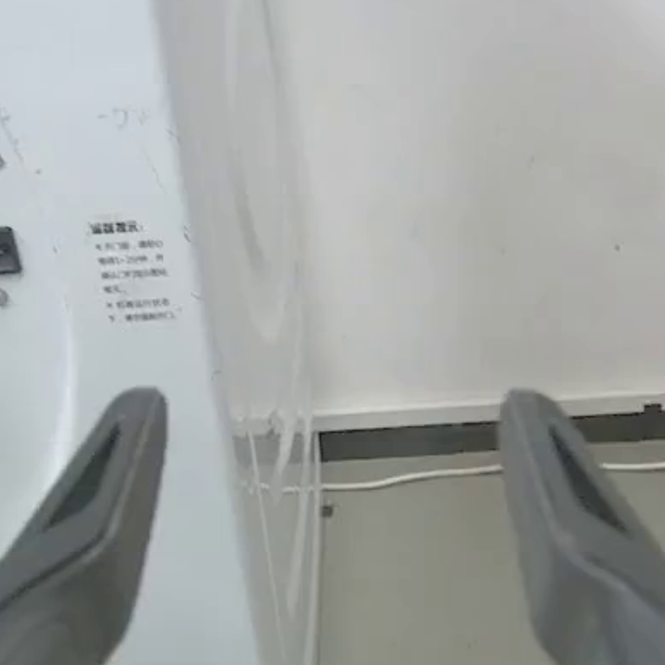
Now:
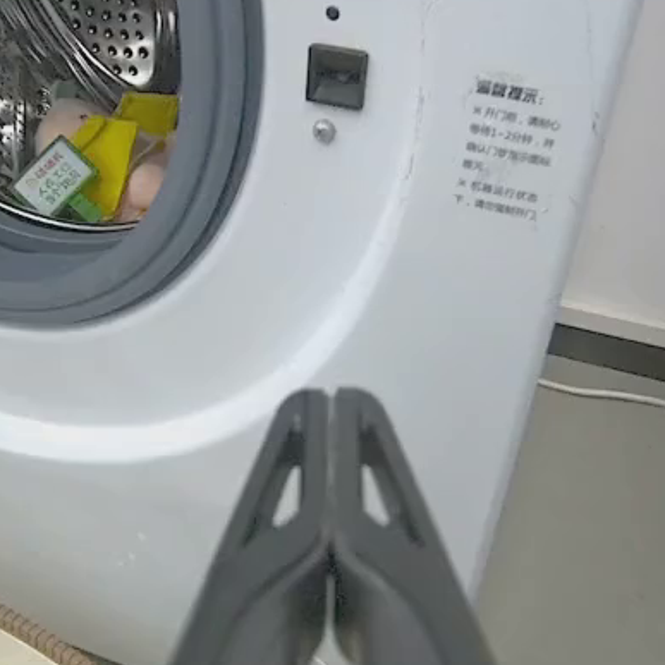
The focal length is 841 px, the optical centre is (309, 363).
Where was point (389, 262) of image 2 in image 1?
[78, 385]
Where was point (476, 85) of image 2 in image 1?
[91, 228]
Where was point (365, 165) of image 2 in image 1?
[38, 315]
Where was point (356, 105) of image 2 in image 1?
[16, 269]
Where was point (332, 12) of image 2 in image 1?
out of view
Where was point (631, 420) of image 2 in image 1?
[425, 496]
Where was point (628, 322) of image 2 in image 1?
[397, 411]
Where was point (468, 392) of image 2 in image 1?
[183, 476]
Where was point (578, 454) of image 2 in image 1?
[386, 540]
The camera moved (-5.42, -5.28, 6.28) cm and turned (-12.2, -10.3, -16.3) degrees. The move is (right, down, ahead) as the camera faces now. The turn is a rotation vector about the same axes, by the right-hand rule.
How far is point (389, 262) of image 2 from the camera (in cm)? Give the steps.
Same point in image 1: (78, 385)
Lens distortion: small
Corrected for the turn = (78, 385) rotated by (12.2, 10.3, 16.3) degrees = (258, 164)
Parallax in x = 258 - 389 = -131 px
Pixels from centre = 258 - 309 = -51 px
Depth = (focal length × move right - pixels from centre × move ahead) / parallax = (841 × (-5.42) - (-51) × 6.28) / (-131) = (-4558.22 - (-320.28)) / (-131) = -4237.94 / (-131) = 32.4 cm
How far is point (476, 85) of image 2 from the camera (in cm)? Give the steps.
Same point in image 1: (91, 228)
Lens distortion: small
Corrected for the turn = (91, 228) rotated by (12.2, 10.3, 16.3) degrees = (310, 5)
Parallax in x = 310 - 476 = -166 px
Pixels from centre = 310 - 309 = 1 px
Depth = (focal length × move right - pixels from centre × move ahead) / parallax = (841 × (-5.42) - 1 × 6.28) / (-166) = (-4558.22 - 6.28) / (-166) = -4564.5 / (-166) = 27.5 cm
